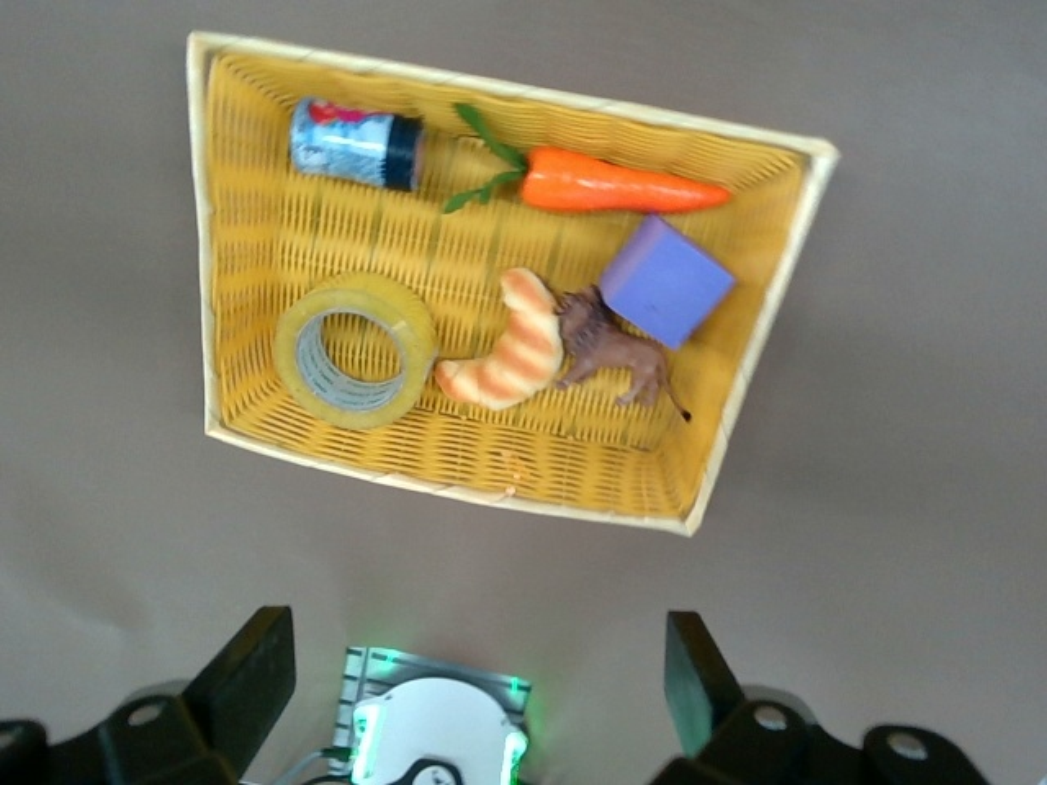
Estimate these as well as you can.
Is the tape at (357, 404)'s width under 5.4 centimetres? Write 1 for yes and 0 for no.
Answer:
0
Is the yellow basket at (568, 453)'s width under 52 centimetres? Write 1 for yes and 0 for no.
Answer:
1
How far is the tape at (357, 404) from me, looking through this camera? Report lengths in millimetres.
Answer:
Close to 486 millimetres.
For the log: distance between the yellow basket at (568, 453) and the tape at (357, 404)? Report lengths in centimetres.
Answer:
17.2 centimetres
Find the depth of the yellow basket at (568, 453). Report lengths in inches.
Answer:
Its depth is about 20.5 inches.
